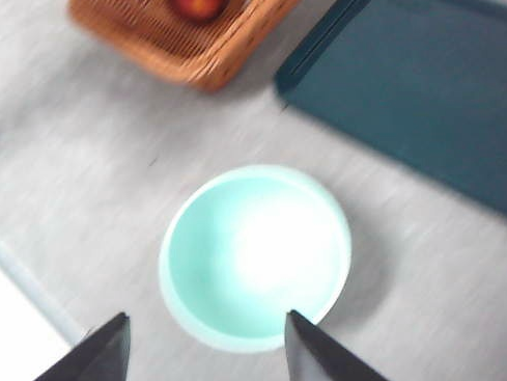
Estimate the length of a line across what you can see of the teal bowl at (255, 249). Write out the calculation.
Real size ≈ 13.1 cm
Edges: (170, 311), (337, 204)
Apparent size = √((337 − 170)² + (311 − 204)²) = 198 px
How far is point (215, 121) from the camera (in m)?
0.413
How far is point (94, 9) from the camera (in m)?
0.461
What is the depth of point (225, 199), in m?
0.332
